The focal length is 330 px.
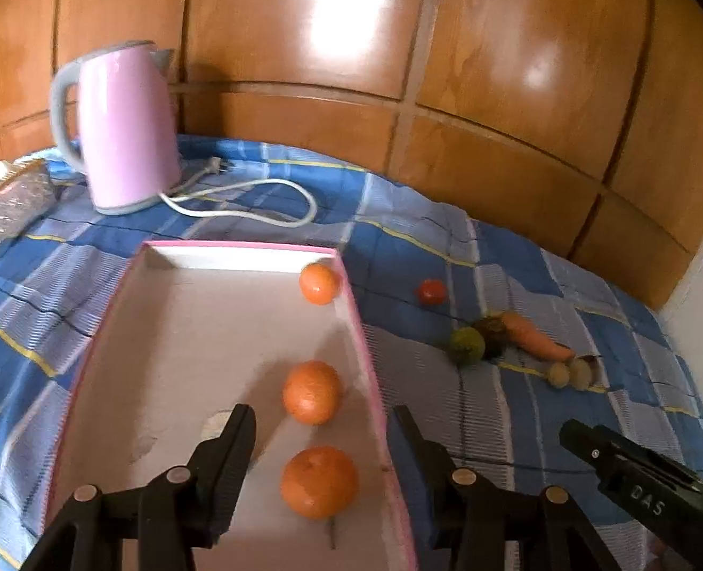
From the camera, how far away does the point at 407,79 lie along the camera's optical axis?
42.3 centimetres

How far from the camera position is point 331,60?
0.416m

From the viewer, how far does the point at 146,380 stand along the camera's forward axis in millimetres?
184

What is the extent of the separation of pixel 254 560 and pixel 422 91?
1.839 ft

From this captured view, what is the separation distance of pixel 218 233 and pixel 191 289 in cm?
10.9

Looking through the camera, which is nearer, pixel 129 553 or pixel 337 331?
pixel 129 553

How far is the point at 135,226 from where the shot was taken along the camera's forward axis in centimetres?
33.6

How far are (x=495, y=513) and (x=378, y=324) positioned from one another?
0.228 meters

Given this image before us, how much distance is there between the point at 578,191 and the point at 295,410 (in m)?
0.587

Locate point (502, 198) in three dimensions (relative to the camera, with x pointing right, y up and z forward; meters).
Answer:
(0.261, 0.155, 0.510)

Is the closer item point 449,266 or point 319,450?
point 319,450

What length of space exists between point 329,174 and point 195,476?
483 mm

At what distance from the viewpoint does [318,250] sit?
301mm

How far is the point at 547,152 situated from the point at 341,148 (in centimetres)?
34.7

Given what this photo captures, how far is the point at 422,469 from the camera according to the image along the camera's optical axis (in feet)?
0.251

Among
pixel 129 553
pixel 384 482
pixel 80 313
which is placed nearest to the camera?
pixel 129 553

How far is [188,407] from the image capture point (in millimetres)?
179

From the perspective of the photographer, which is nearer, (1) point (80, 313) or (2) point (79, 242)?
(1) point (80, 313)

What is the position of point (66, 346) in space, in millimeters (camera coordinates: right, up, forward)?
(-227, -41, 185)

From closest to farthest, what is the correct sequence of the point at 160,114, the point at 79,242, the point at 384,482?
the point at 384,482 < the point at 79,242 < the point at 160,114

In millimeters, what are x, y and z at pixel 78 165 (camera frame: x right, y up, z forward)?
(-385, 193, 329)

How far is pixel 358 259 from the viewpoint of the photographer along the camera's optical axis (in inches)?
13.88

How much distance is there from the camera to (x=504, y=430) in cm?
21.9
